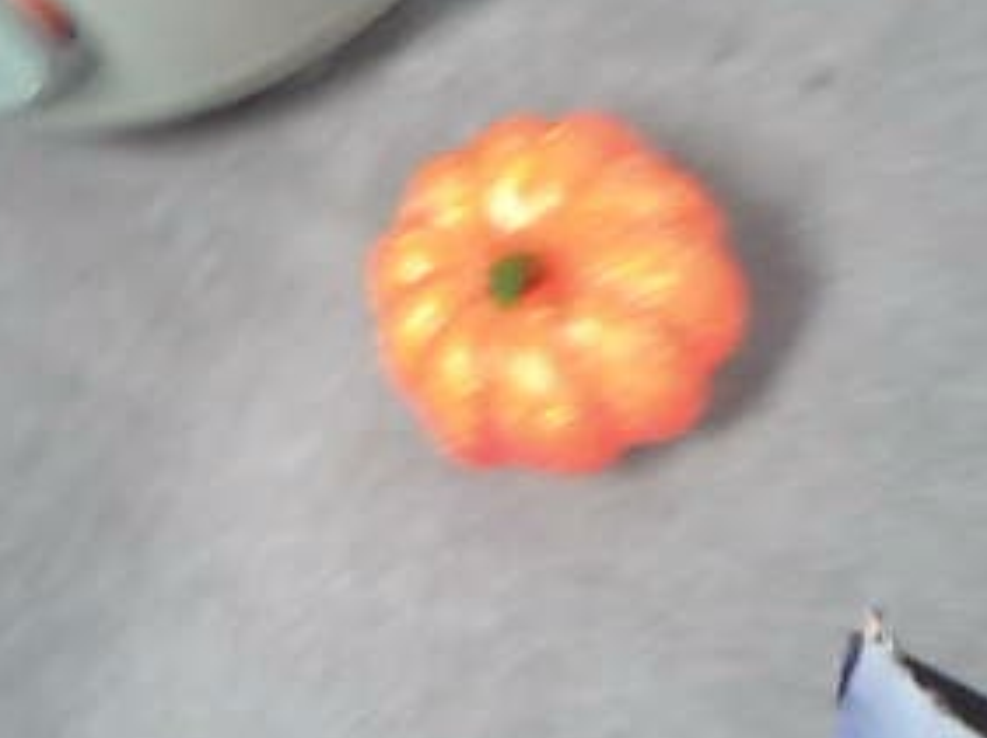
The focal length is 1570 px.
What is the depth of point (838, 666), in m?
0.339
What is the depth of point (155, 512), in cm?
40.8
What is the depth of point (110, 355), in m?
0.429
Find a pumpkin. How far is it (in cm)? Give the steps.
Location: (558, 288)
Edge pixels: (387, 369), (723, 220)
Span in pixels = √((723 - 387)² + (369 - 220)²) = 368 px
Actual span ≈ 7.9 cm
Depth = focal length · actual span / span in pixels = 1570 · 7.9 / 368 = 33.7 cm
